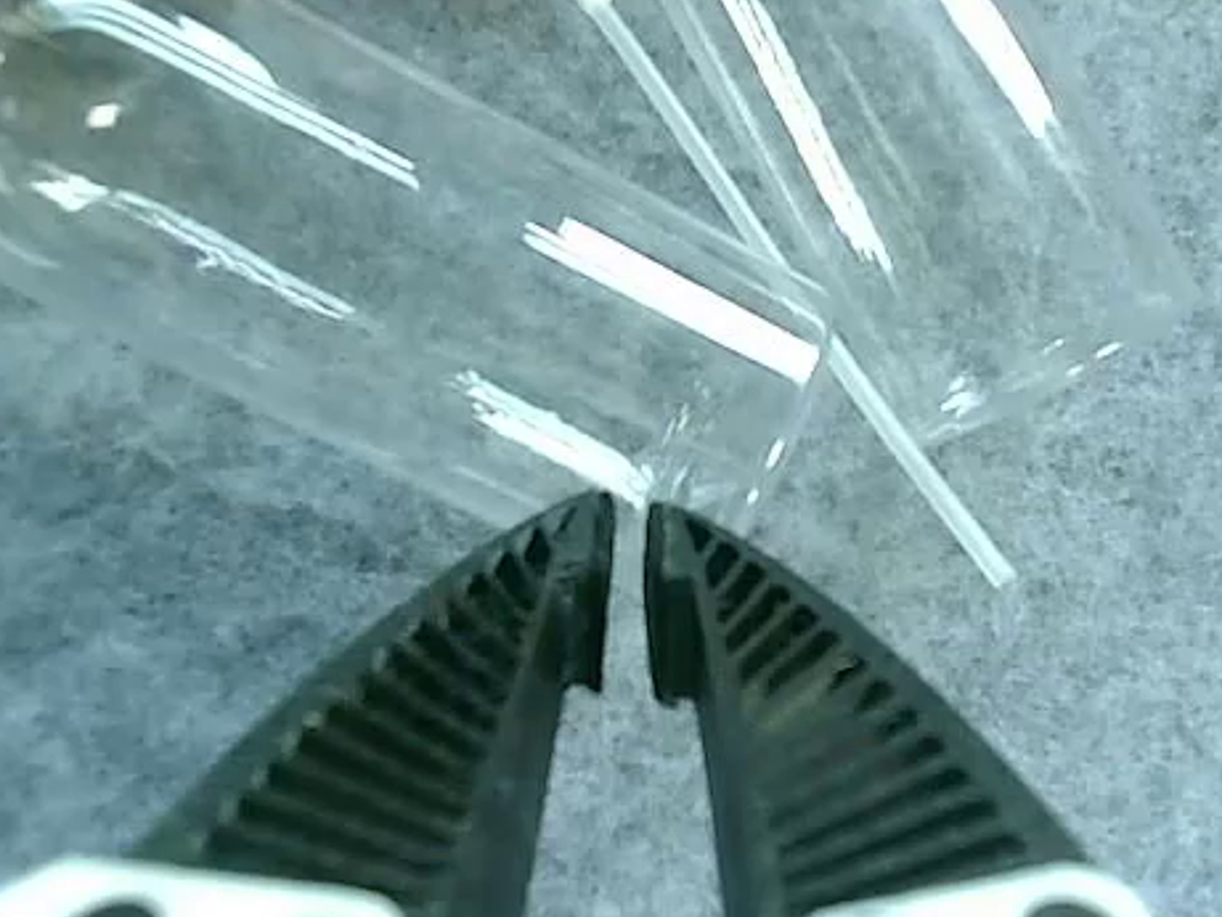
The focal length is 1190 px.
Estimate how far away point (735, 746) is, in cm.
9.2
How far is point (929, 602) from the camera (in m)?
0.162
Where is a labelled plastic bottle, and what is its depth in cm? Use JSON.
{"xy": [149, 141], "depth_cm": 13.6}
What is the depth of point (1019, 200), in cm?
18.4
